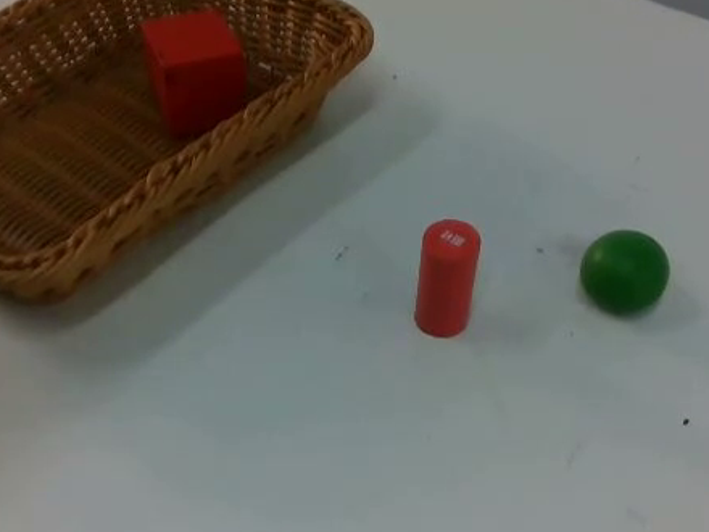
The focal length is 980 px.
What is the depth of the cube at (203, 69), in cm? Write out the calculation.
Real span ≈ 5.7 cm
Opposite edges: (151, 82), (244, 59)
Span in the image = √((244 − 151)² + (82 − 59)²) = 96 px
Distance from the camera = focal length × real span ÷ span in the image = 980 × 5.7 ÷ 96 = 58.2 cm
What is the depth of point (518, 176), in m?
0.603
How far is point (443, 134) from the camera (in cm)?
63.0
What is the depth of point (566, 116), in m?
0.642
